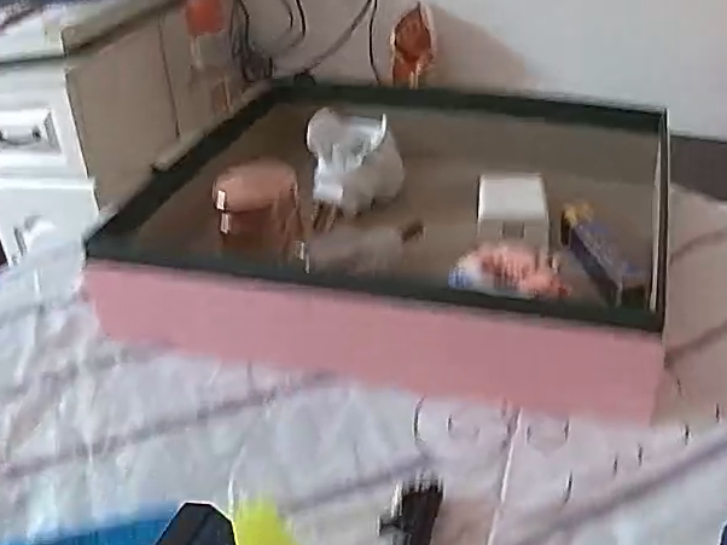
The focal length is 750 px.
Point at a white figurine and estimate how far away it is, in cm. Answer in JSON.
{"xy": [355, 151], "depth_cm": 45.5}
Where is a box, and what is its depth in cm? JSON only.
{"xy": [161, 283], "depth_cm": 33.4}
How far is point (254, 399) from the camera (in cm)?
33.1
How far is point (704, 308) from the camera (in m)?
0.382
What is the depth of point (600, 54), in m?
1.345
